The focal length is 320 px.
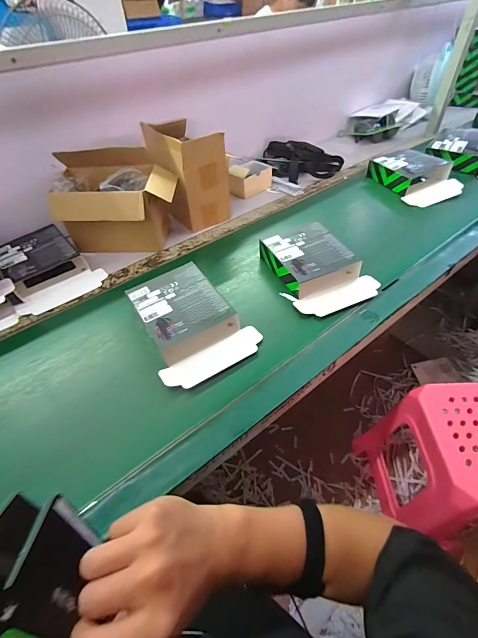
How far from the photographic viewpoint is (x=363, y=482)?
3.793 ft

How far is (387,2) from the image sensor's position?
1.24m

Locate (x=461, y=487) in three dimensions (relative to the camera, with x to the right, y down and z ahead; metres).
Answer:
(0.484, 0.366, 0.703)

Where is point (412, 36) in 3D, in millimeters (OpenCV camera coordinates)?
(750, -1224, 1402)

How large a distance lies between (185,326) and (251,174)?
0.64 m

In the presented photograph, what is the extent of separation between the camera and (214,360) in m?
0.59

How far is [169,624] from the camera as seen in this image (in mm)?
215

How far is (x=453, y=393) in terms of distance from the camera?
0.85 m

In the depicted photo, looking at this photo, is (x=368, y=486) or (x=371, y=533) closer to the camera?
(x=371, y=533)

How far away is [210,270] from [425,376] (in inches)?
45.54

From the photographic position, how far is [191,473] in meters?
0.46

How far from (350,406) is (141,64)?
54.48 inches

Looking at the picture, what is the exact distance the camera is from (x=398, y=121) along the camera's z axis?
1.35 m

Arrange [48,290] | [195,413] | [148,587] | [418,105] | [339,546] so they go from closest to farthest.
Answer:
[148,587] < [339,546] < [195,413] < [48,290] < [418,105]

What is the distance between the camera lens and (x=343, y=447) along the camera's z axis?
4.109 feet

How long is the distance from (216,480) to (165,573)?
103.5 cm

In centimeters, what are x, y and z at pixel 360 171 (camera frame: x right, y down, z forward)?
(42.7, -51.7, 113.7)

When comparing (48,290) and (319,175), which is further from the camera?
(319,175)

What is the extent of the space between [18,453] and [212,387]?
0.32m

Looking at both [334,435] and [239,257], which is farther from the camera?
[334,435]

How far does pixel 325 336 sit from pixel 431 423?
415mm

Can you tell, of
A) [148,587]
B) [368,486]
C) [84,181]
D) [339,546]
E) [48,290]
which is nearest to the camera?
[148,587]

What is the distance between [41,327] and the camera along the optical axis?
2.246 ft
